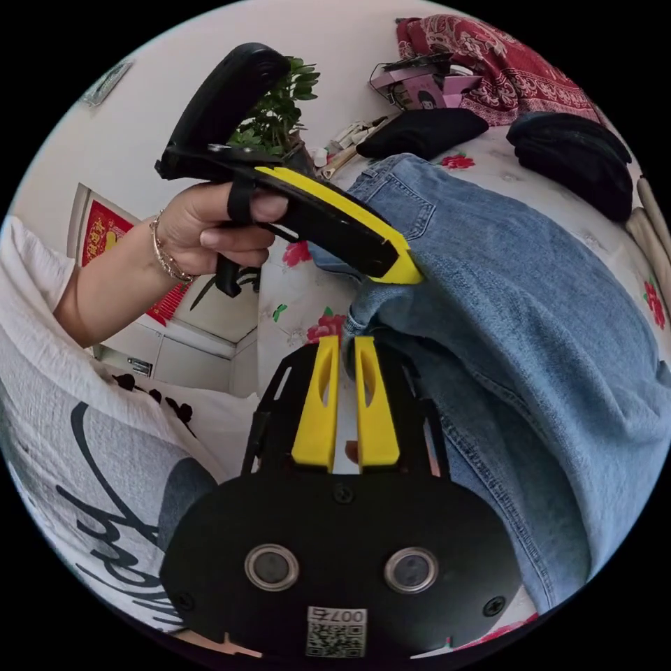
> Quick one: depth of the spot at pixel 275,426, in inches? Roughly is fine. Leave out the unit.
3
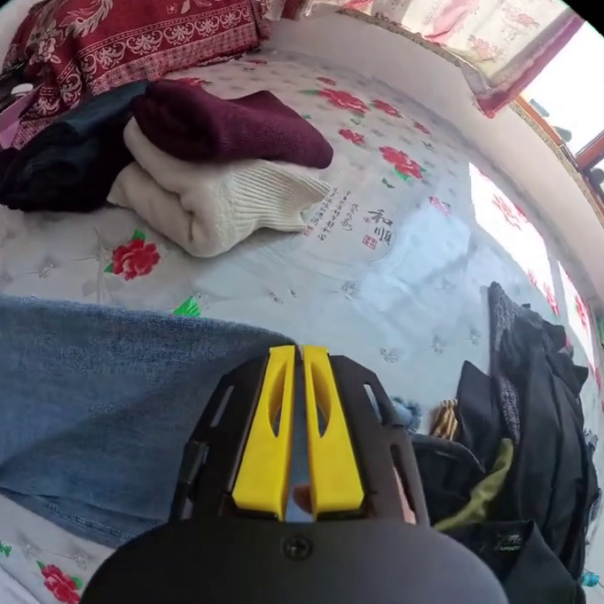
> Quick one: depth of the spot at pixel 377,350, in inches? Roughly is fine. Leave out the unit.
15
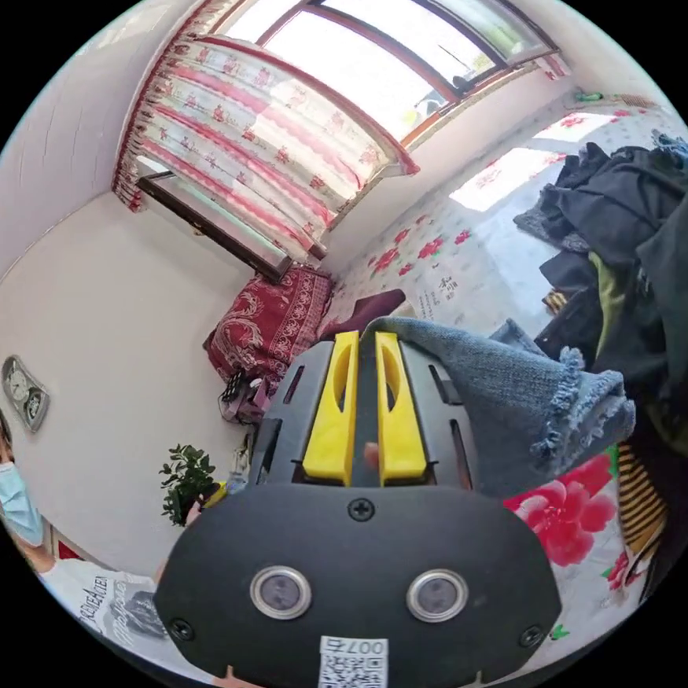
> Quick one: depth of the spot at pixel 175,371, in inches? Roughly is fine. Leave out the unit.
52
